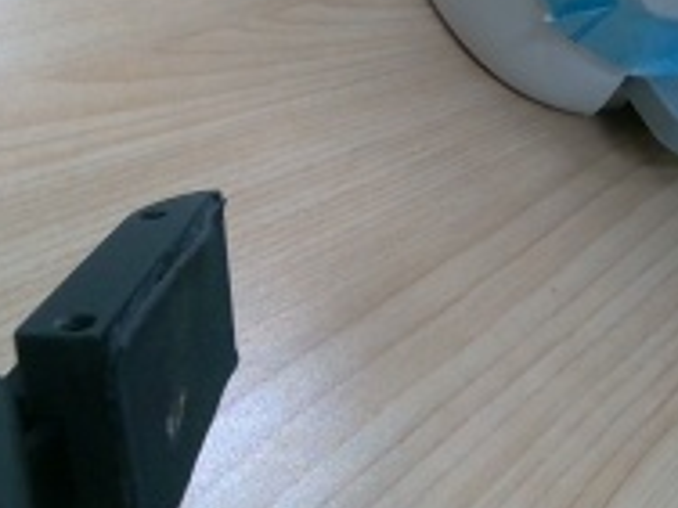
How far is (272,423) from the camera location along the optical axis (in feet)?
0.59

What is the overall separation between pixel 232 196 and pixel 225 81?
44 mm

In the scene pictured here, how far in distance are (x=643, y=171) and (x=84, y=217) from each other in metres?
0.18

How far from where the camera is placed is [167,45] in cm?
24.2

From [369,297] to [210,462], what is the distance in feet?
0.20

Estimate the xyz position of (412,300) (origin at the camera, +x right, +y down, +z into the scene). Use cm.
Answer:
(2.0, 1.3, 20.8)

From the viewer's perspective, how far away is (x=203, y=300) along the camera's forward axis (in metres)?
0.10

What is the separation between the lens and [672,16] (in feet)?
0.71

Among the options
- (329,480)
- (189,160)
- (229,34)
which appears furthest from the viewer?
(229,34)

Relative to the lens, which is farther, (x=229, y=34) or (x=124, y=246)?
(x=229, y=34)

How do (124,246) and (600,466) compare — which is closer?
(124,246)

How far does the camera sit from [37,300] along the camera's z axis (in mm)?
185

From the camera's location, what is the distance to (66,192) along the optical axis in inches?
8.01

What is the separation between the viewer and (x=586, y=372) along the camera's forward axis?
20.7cm

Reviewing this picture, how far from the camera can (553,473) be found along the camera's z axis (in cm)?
18.7

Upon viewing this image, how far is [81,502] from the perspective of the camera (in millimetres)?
80

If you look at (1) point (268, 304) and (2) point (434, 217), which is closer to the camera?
(1) point (268, 304)

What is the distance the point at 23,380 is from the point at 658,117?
0.22 m

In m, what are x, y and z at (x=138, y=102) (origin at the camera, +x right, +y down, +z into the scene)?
(-0.055, -0.042, 0.226)

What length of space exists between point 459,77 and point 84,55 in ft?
0.39

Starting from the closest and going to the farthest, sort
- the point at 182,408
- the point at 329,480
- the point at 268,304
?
1. the point at 182,408
2. the point at 329,480
3. the point at 268,304

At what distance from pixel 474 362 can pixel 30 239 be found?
4.42 inches

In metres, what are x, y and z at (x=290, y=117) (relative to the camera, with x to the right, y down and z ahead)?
(-0.014, -0.041, 0.237)
